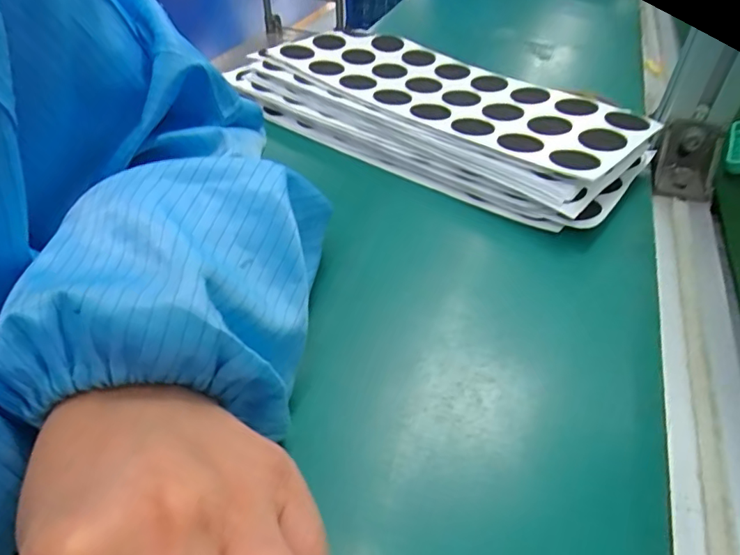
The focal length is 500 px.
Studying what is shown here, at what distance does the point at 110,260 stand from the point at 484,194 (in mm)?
232

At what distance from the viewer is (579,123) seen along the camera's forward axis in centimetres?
35.2

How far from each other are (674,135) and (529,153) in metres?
0.131

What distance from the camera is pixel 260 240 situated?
8.26 inches

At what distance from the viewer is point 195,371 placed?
164 millimetres

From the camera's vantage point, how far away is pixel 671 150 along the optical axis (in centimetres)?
36.9

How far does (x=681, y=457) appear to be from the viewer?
209 millimetres

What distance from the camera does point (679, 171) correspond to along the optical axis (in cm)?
35.5

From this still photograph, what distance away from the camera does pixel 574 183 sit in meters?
0.303

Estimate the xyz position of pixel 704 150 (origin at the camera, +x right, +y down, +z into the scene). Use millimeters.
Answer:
(238, -90, 359)

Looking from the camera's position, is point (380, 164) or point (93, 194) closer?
point (93, 194)

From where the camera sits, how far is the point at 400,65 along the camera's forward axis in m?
0.437

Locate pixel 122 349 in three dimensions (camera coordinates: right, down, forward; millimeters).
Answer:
(-75, 22, 153)

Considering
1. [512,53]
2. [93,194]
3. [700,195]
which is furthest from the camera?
[512,53]

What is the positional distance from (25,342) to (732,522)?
25.9 cm

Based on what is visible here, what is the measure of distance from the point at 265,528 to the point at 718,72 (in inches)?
15.80

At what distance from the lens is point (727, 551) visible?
0.185 metres

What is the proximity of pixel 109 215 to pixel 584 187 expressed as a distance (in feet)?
0.837

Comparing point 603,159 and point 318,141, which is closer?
point 603,159

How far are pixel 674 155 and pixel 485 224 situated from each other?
0.160 meters

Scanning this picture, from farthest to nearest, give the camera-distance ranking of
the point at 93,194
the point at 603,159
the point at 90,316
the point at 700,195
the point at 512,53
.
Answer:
the point at 512,53 → the point at 700,195 → the point at 603,159 → the point at 93,194 → the point at 90,316

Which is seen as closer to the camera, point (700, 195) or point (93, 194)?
point (93, 194)

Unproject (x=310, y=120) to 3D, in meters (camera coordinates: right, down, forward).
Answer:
(-0.047, -0.124, 0.400)
